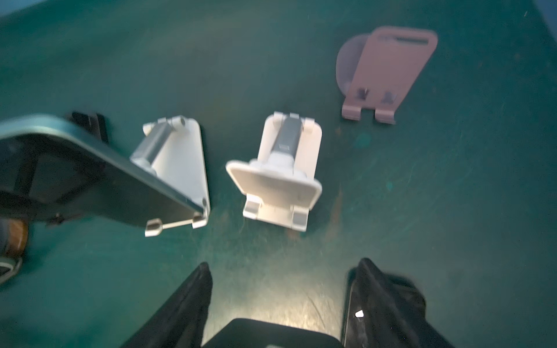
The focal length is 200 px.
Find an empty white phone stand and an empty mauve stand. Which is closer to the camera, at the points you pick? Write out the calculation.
Empty white phone stand: pixel (280, 181), depth ~ 13.2 cm
Empty mauve stand: pixel (389, 75), depth ~ 18.6 cm
Depths: 13.2 < 18.6
Closer to the camera: empty white phone stand
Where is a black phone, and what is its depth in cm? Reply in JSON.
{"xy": [357, 328], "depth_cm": 19.5}
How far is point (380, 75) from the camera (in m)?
0.187
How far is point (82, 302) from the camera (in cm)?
22.6
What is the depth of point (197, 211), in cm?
19.3
